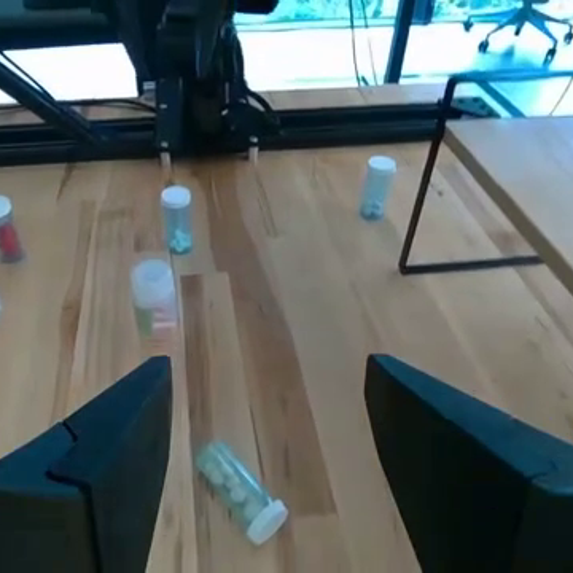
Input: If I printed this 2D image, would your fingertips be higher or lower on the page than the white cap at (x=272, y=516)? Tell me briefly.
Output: The fingertips are higher in the 2D image.
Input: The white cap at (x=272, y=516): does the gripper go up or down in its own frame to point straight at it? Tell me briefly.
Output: It's down in the gripper's frame.
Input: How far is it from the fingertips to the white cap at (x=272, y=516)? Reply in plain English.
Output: Straight-line range from the fingertips to the white cap at (x=272, y=516): 21.8 centimeters.
